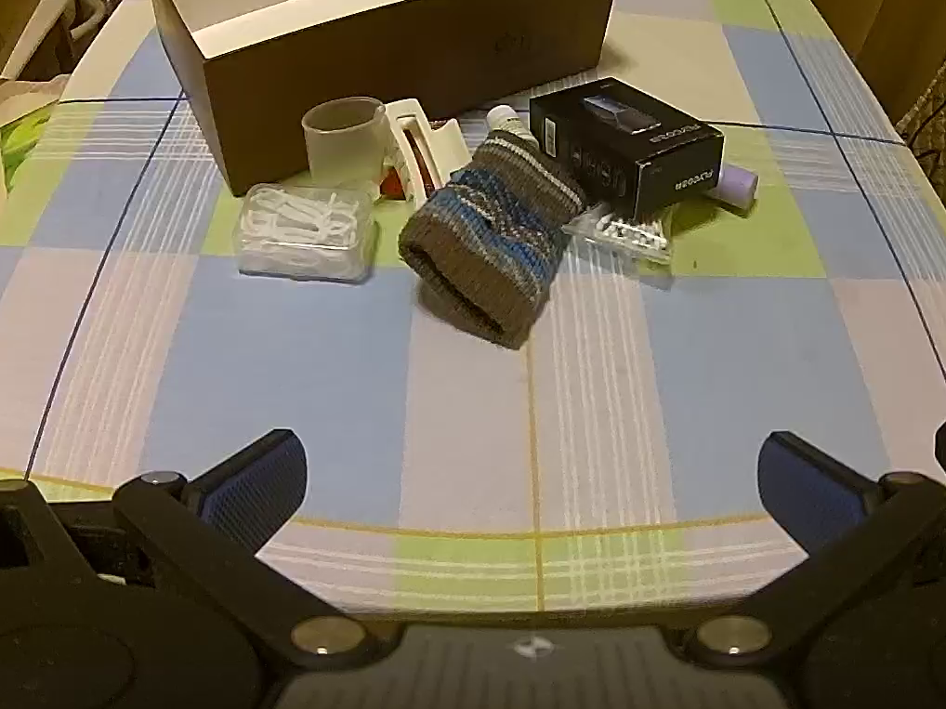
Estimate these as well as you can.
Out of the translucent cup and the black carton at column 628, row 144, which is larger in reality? black carton
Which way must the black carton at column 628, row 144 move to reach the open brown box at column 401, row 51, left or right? left
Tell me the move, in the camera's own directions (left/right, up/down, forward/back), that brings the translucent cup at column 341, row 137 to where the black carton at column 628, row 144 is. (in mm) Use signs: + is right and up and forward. +182, -2, +23
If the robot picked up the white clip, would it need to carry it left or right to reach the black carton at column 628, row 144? right
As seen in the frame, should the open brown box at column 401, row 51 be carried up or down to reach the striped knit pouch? down
